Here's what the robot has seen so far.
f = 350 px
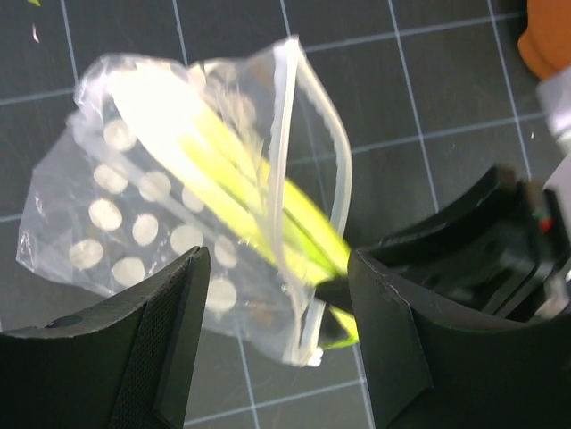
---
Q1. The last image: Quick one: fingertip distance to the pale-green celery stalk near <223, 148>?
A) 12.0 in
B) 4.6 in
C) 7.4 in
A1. B) 4.6 in

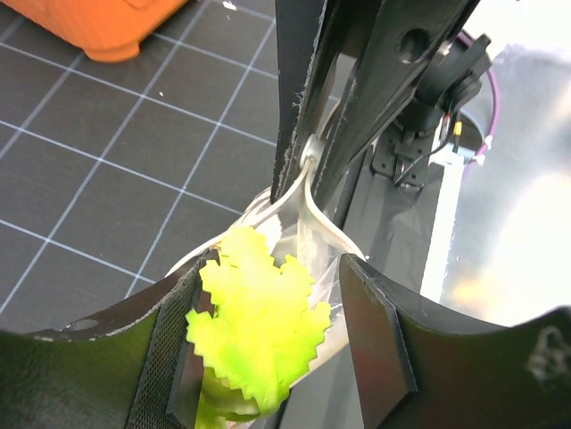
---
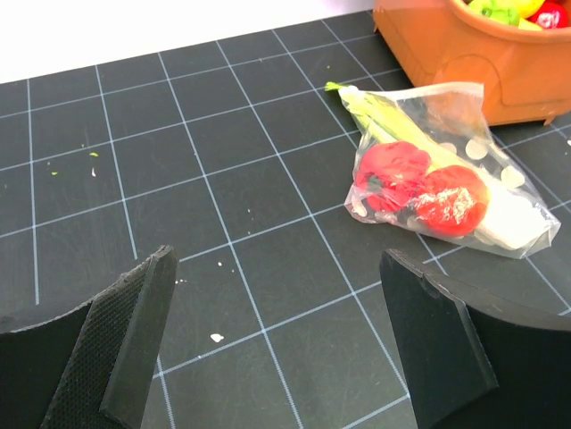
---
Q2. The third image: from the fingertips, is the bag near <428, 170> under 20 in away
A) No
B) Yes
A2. B) Yes

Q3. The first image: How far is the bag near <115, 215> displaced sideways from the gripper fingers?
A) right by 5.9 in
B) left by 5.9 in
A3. B) left by 5.9 in

